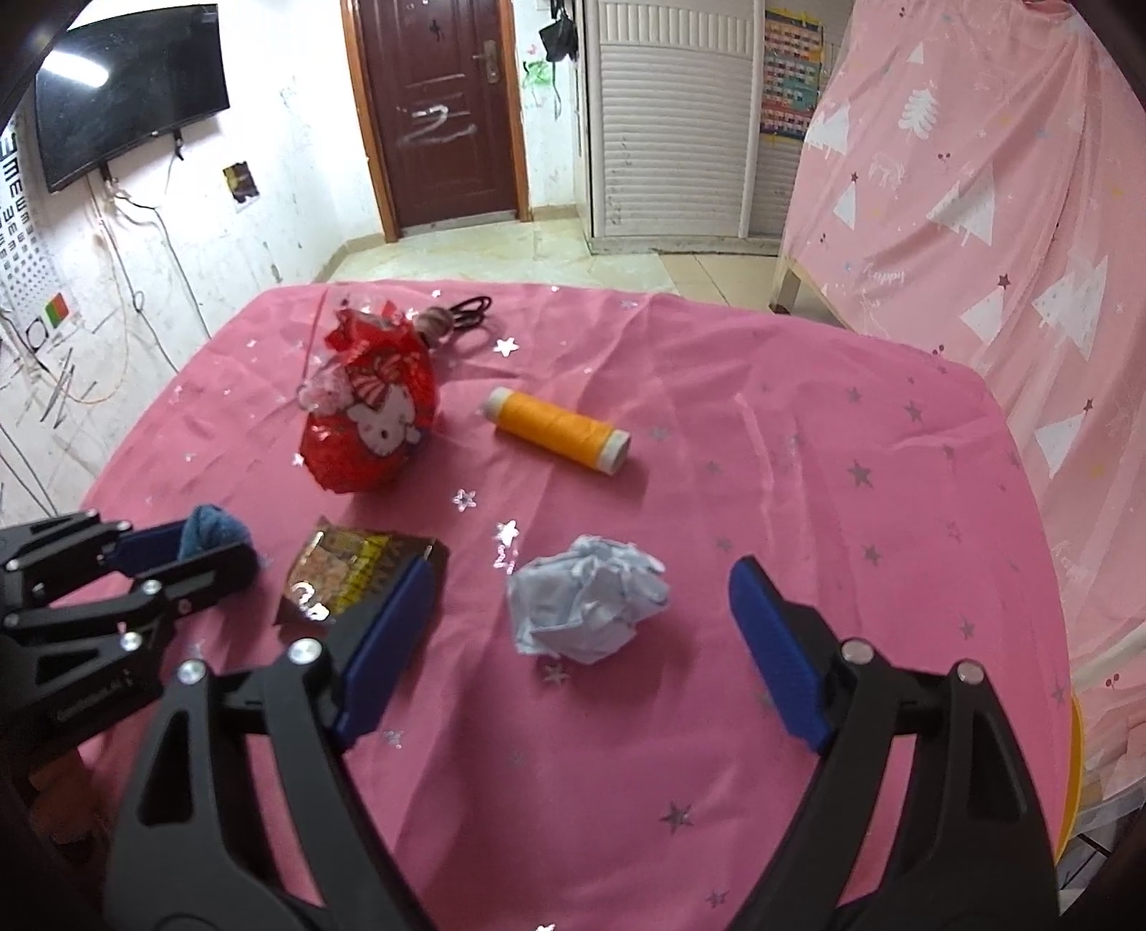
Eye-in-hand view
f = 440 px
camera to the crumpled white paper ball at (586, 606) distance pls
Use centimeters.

I'd estimate 10.7 centimeters.

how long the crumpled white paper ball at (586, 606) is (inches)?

I'd say 1.9 inches.

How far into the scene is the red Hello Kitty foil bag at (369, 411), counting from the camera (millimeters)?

Close to 144 millimeters.

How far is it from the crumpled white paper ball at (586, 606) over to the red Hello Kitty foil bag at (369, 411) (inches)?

Estimated: 3.9 inches.

